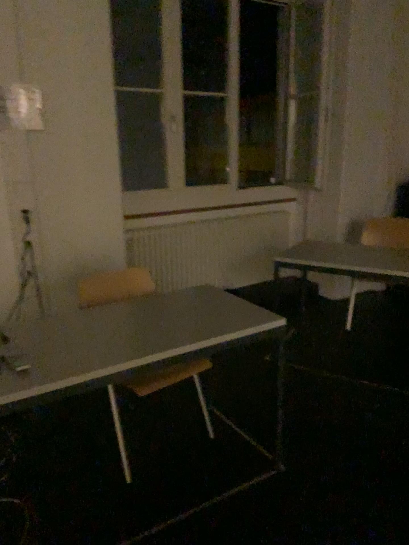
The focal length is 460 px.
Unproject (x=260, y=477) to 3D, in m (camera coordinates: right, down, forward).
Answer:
(0.25, 0.93, 2.01)

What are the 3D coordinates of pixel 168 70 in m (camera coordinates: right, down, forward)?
(-0.27, -1.49, 3.47)

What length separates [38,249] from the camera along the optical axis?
2613mm

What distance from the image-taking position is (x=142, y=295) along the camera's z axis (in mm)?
2301

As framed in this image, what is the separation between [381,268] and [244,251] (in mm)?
1442

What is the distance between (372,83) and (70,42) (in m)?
2.66

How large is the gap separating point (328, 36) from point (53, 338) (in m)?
3.43

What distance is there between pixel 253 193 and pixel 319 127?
0.80 m

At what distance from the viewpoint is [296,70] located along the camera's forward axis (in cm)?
412

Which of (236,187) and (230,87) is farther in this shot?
(236,187)

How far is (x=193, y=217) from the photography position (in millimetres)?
3721

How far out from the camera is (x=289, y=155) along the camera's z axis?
4.33m

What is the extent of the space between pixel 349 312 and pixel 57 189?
8.51 feet

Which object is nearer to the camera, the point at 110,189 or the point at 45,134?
the point at 45,134

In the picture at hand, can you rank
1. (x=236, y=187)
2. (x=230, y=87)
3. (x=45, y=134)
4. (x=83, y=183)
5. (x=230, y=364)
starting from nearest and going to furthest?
(x=45, y=134) → (x=83, y=183) → (x=230, y=364) → (x=230, y=87) → (x=236, y=187)

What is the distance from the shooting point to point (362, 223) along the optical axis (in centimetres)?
422

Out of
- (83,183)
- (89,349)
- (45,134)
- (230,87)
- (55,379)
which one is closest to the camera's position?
(55,379)

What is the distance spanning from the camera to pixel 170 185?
12.1ft

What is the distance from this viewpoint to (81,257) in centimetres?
282

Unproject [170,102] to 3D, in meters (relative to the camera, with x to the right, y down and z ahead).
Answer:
(-0.26, -1.27, 3.53)

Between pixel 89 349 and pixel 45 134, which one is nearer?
pixel 89 349

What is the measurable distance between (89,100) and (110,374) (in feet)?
5.84

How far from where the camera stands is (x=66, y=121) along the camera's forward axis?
2.62 m
